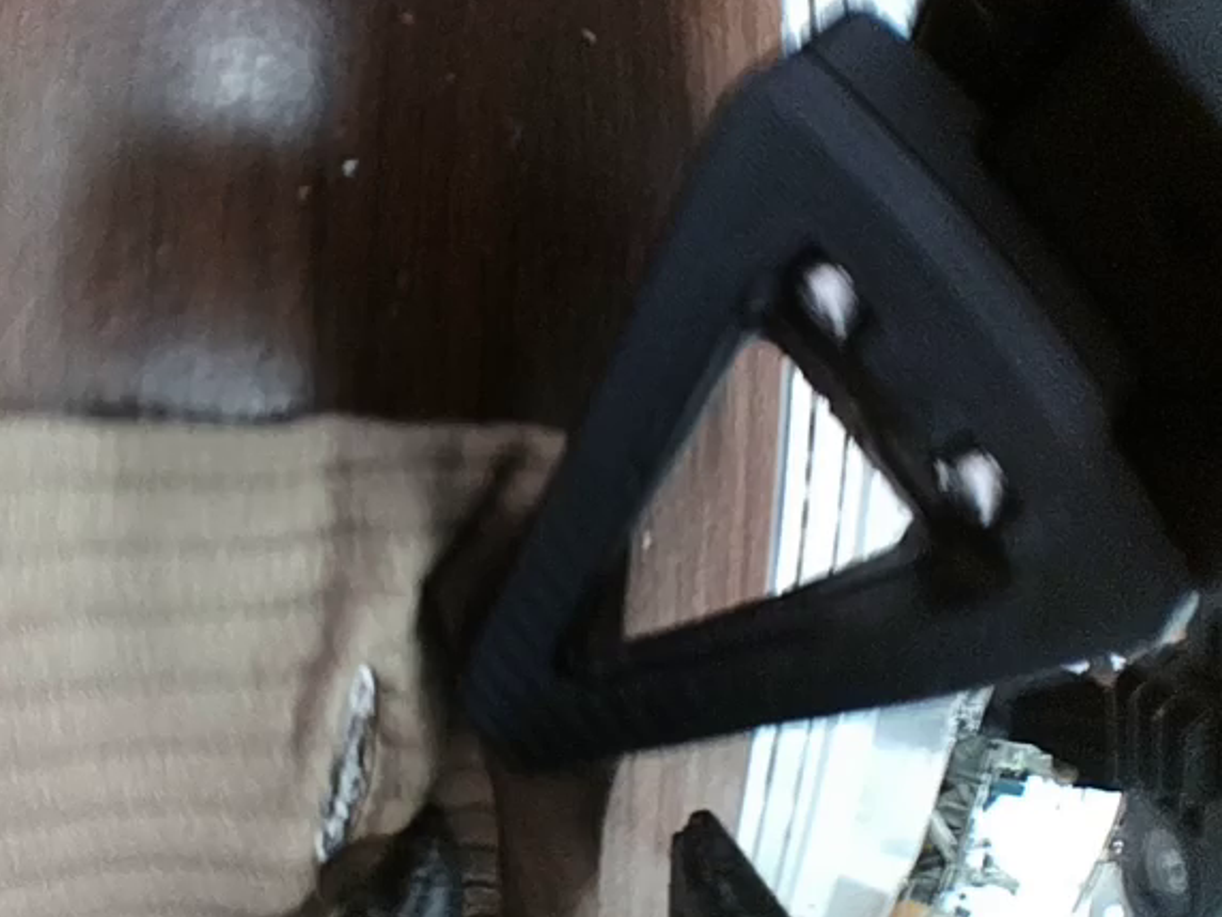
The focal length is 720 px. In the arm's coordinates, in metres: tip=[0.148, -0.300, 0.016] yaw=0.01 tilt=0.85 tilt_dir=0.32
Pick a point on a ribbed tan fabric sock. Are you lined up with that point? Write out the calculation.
Ribbed tan fabric sock: at (146, 691)
Spot straight below the gripper: (491, 801)
Error right in the picture ≈ -0.047 m
Error up in the picture ≈ 0.036 m
Picture right, in the arm's axes = (cos(yaw), sin(yaw)) = (cos(0.01), sin(0.01)) = (1.000, 0.010)
Picture up, in the arm's axes = (-sin(yaw), cos(yaw)) = (-0.010, 1.000)
Move = error right × picture right + error up × picture up = -0.047 × (1.000, 0.010) + 0.036 × (-0.010, 1.000) = (-0.047, 0.036) m
Target = tip + move = (0.148, -0.300) + (-0.047, 0.036) = (0.101, -0.264) m
Distance to move = √((-0.047)² + 0.036²) = 0.059 m
Lined up (within 0.02 m)? 0.059 ≥ 0.02, so no
